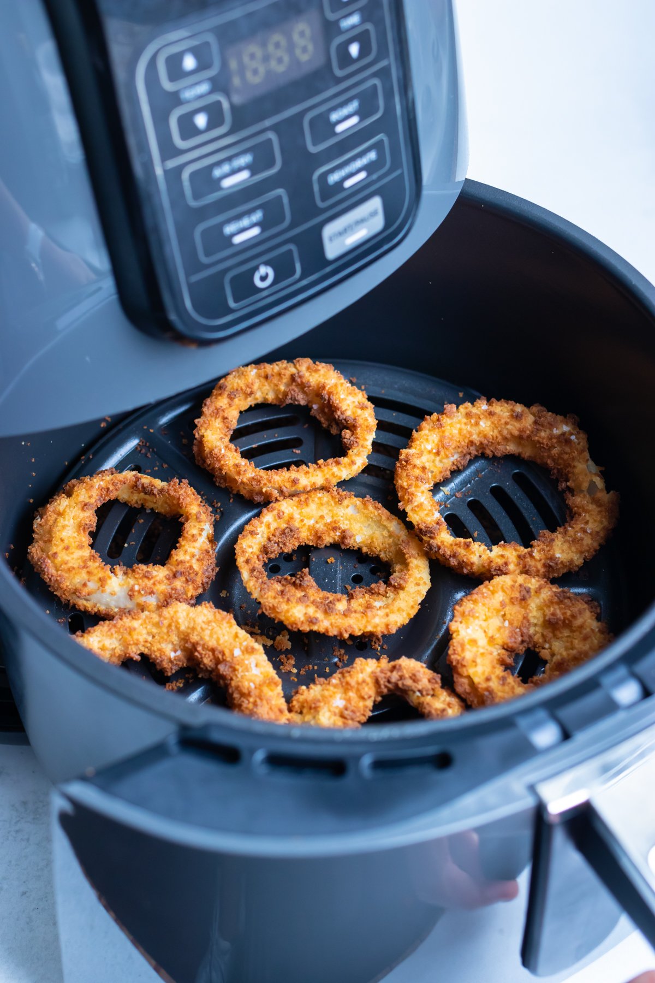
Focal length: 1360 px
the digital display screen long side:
2.6 cm
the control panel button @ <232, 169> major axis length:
2.6 cm
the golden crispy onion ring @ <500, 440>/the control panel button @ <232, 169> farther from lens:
the golden crispy onion ring
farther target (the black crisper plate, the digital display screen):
the black crisper plate
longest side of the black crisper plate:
22.9 cm
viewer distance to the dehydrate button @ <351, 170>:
35.8 cm
